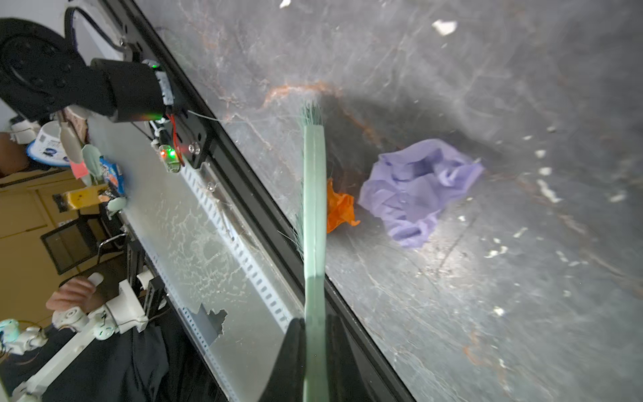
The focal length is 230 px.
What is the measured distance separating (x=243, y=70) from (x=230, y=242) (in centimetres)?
20.7

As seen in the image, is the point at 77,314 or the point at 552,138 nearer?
the point at 552,138

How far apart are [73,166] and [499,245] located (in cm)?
95.9

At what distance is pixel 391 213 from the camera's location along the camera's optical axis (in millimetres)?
170

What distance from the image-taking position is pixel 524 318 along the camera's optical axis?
140 millimetres

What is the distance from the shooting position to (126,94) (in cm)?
24.3

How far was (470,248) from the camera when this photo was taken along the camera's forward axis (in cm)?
14.6

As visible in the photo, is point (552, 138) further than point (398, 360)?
No

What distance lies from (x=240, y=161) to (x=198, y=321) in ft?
1.39

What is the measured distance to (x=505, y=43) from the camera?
11.1cm

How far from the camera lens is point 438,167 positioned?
0.14 m

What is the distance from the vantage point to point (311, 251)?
3.61 inches

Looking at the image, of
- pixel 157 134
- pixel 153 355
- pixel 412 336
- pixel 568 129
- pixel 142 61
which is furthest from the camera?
pixel 153 355

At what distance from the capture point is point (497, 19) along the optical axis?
0.362ft

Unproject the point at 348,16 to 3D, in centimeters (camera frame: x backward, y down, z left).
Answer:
(-14.9, -11.4, -2.3)

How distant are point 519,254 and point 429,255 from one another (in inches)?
1.94

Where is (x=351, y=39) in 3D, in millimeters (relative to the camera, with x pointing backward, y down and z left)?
(-152, -102, -25)

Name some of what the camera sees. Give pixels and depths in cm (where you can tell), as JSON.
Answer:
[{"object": "brush", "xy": [314, 195]}, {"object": "table", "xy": [521, 313], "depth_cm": 14.0}]
